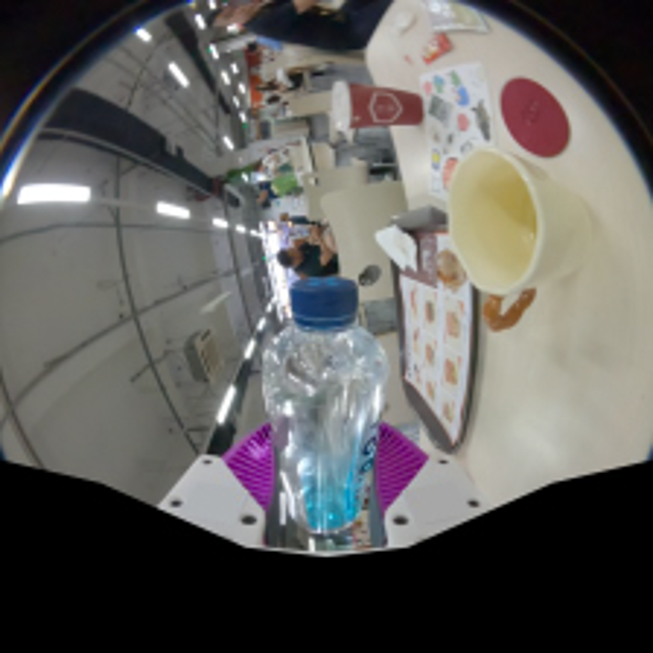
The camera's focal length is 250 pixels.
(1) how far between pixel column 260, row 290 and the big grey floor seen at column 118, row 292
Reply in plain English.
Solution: Straight line: 5.45 metres.
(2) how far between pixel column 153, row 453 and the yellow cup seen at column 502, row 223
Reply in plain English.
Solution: Straight line: 4.43 metres.
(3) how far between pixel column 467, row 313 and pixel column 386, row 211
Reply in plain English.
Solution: Straight line: 0.47 metres.
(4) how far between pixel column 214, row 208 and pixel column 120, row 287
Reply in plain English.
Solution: Straight line: 4.56 metres.
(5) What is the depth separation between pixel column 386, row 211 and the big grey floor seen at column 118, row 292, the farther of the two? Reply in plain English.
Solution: 2.09 metres, approximately.
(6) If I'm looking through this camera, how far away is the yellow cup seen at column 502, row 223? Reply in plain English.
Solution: It's about 0.15 metres away.
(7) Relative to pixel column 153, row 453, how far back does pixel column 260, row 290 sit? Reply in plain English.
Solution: 5.25 metres more distance.
